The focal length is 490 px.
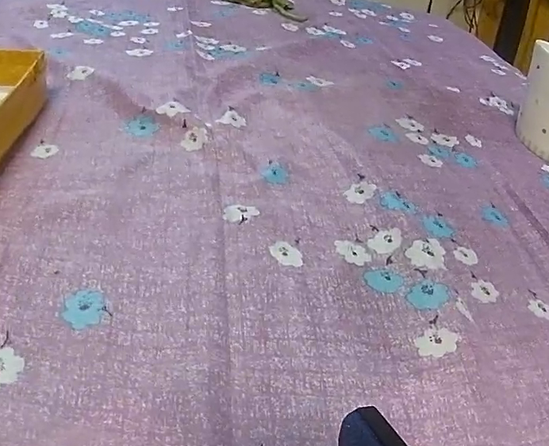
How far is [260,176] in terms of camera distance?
0.312 m

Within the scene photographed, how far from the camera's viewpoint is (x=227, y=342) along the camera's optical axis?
207mm

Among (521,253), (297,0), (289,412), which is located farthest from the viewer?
(297,0)

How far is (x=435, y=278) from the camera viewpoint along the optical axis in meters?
0.270

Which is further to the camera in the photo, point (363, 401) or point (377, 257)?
point (377, 257)

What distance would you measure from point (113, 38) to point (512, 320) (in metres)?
0.461

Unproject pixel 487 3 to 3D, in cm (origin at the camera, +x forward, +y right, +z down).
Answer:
(146.4, 78.7, -74.8)

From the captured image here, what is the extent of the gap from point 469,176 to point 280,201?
0.179 m

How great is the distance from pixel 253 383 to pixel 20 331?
104mm

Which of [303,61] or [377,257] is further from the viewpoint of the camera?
[303,61]

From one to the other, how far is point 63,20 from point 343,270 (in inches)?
18.48

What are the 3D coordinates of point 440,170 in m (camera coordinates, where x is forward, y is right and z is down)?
(0.372, 0.134, -0.043)

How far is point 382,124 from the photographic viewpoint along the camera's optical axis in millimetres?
411

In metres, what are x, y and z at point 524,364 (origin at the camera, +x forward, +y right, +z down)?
(0.231, 0.140, 0.069)

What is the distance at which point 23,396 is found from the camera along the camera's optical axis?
0.536ft

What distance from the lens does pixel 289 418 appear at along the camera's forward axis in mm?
184

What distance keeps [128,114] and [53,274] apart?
0.171 meters

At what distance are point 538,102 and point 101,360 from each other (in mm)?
458

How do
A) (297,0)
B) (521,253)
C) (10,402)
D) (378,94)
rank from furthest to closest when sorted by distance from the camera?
1. (297,0)
2. (378,94)
3. (521,253)
4. (10,402)

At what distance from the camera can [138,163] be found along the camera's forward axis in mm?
302

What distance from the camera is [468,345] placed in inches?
9.22

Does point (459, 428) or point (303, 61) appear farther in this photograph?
point (303, 61)

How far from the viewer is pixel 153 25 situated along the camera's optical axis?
0.537 m
